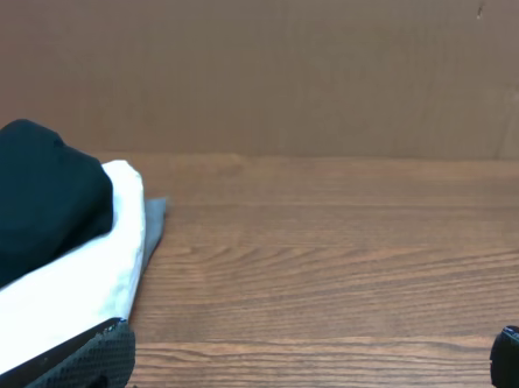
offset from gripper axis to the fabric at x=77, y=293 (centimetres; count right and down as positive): [-16.2, 9.3]
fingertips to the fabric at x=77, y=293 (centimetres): 22.9
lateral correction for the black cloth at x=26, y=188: left
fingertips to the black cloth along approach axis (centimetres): 18.8
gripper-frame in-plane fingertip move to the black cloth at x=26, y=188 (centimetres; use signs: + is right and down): [-21.7, 3.9]
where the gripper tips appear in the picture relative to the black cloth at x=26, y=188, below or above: below
